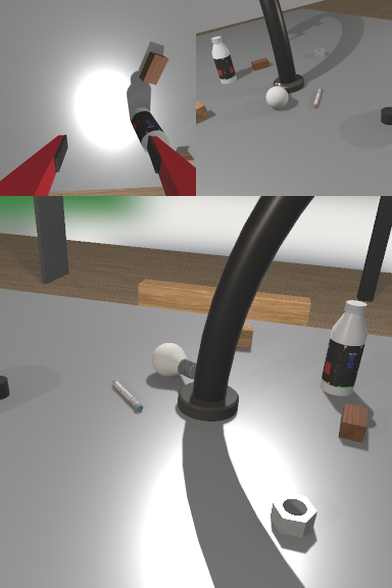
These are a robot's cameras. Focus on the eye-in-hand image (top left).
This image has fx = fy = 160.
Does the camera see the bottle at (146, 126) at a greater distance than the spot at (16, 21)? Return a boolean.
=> True
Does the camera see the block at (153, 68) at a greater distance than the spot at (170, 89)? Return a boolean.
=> False
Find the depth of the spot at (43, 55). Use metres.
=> Looks like 0.308 metres.
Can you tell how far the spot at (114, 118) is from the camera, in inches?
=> About 15.5 inches.
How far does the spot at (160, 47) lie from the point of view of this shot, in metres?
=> That's 0.324 metres.
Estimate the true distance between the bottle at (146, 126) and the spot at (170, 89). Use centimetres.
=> The distance is about 11.5 centimetres.
